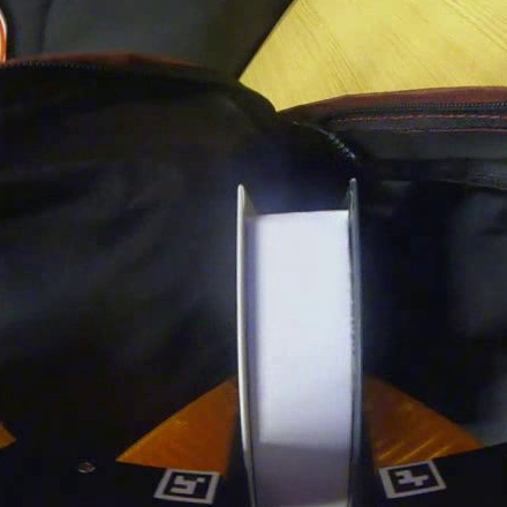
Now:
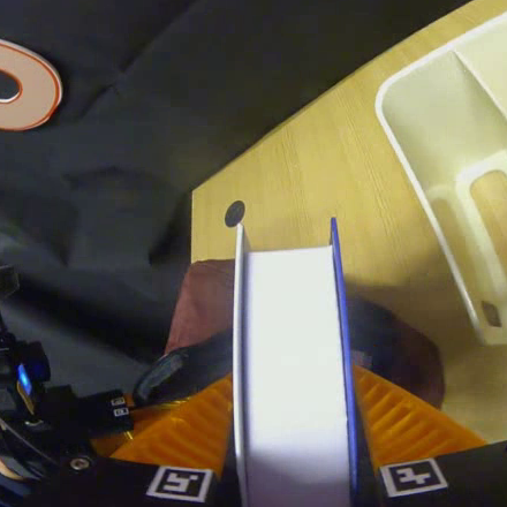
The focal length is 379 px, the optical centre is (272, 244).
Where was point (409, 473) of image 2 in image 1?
on the gripper
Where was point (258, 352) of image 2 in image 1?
moved
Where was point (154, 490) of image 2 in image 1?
on the gripper
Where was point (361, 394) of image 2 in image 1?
on the gripper
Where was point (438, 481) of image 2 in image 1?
on the gripper
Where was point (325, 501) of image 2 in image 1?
on the gripper
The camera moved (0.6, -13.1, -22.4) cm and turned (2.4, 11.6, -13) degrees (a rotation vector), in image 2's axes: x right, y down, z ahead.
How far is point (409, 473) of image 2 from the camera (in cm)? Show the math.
Match in image 1: it moves with the camera, so can't triangulate
Depth by eye ≈ 6.4 cm
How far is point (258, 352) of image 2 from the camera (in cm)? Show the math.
Match in image 1: it moved, so can't triangulate
Depth by eye ≈ 11.6 cm
